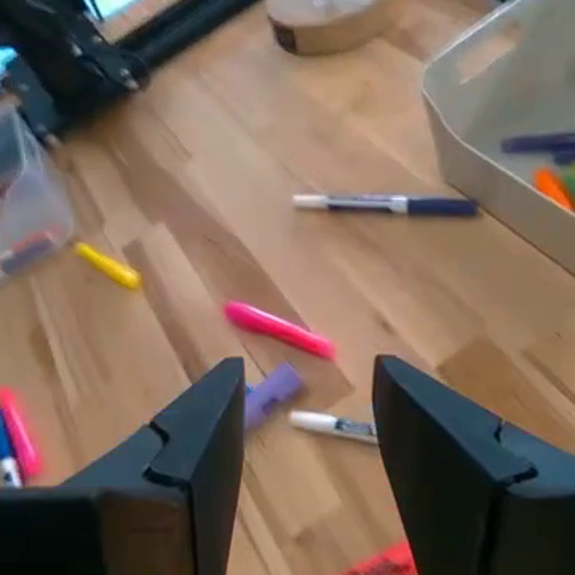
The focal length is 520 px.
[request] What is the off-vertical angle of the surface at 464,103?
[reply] about 8 deg
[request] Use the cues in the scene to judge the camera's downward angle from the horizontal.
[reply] about 54 deg
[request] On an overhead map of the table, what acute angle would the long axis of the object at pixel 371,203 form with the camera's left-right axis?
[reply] about 15 deg
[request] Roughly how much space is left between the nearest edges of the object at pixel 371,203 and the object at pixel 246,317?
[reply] about 3.6 in
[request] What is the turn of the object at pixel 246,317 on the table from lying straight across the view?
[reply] about 28 deg
